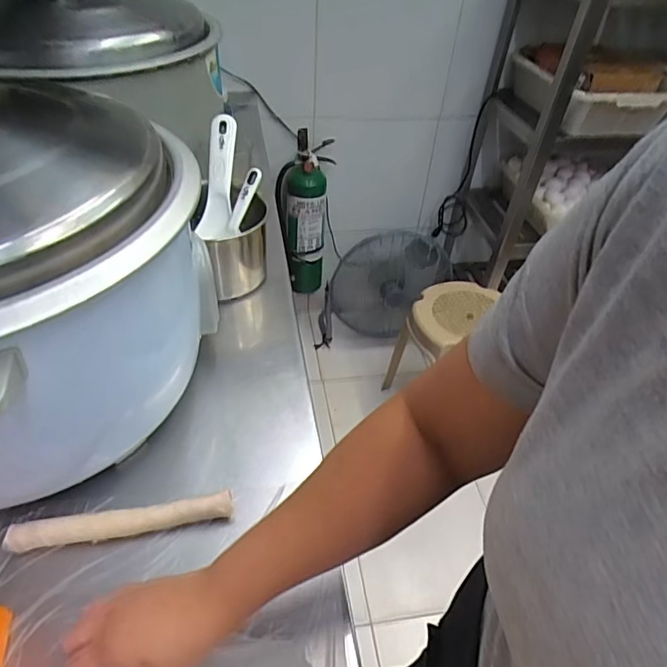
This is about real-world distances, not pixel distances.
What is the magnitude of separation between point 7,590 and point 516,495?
46.3 centimetres

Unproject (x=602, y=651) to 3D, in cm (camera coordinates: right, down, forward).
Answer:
(9.0, 10.6, 16.4)

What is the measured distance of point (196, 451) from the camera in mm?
559

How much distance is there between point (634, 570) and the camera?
16.6cm

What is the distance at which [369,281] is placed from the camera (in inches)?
70.24

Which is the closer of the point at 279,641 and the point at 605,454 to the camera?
the point at 605,454

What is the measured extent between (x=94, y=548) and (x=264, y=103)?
1.315 metres

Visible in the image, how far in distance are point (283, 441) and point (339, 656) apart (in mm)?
231

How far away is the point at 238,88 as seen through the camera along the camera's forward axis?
4.321 ft

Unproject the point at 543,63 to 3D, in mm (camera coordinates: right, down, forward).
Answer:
(545, -701, 1316)

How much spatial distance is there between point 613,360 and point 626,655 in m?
0.104

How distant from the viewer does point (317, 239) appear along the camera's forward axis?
165.5 cm

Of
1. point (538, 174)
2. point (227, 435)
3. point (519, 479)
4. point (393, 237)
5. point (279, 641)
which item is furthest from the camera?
point (393, 237)

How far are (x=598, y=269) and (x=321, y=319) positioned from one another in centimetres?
182.9

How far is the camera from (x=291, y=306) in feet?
2.544

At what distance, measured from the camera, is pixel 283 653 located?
1.368 ft

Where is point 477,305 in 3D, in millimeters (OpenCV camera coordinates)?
(423, -82, 1467)

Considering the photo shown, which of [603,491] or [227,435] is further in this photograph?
[227,435]

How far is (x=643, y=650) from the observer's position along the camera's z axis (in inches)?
6.05

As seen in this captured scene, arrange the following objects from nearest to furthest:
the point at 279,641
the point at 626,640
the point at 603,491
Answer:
1. the point at 626,640
2. the point at 603,491
3. the point at 279,641

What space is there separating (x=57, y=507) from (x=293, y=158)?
1.268m

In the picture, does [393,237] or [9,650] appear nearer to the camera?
[9,650]

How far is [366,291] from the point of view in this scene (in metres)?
1.803
